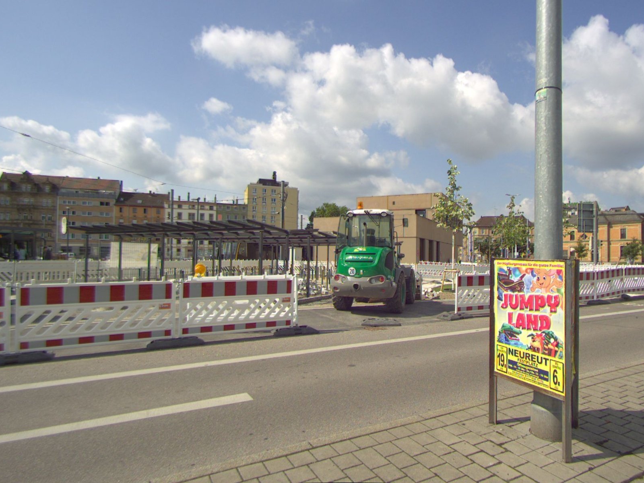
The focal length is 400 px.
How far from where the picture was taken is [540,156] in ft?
9.23

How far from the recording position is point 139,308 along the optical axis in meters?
12.1

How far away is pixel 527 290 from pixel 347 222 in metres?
8.29

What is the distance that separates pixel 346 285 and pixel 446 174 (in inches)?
424

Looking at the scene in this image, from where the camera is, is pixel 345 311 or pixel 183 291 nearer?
pixel 183 291

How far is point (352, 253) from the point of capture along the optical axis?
9905 millimetres

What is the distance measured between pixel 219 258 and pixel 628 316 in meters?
21.7

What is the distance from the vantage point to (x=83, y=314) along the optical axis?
11.0 meters

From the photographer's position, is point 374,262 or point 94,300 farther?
point 374,262

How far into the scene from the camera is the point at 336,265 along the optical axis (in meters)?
10.2

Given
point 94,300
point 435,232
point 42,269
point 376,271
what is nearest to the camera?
point 94,300

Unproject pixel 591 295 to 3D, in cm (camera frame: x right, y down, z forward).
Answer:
(906, 174, 1278)

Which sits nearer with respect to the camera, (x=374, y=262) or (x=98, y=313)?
(x=374, y=262)

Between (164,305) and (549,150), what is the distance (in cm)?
1228

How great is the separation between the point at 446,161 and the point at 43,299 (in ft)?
53.7

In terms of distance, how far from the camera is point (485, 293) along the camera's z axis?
3001mm

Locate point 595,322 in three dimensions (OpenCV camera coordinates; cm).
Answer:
(585, 166, 809)

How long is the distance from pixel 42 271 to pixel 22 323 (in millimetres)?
9957

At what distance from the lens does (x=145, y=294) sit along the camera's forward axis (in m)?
6.71

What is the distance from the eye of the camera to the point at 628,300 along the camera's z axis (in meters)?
12.4

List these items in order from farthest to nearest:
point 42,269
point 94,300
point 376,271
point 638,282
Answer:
point 42,269, point 638,282, point 376,271, point 94,300

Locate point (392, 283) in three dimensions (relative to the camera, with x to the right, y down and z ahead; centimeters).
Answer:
(179, 102, 987)

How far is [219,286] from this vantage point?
724cm
